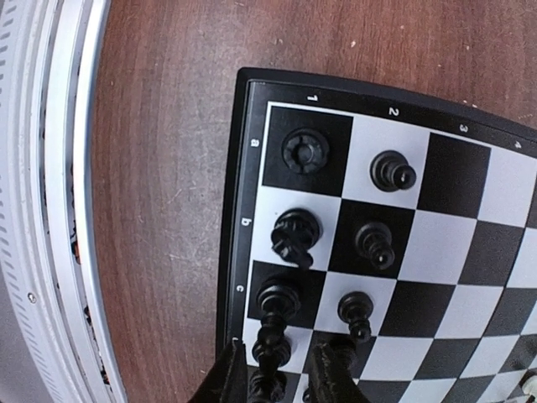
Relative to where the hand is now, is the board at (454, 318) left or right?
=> Right
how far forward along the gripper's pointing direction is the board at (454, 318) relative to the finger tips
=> 17mm
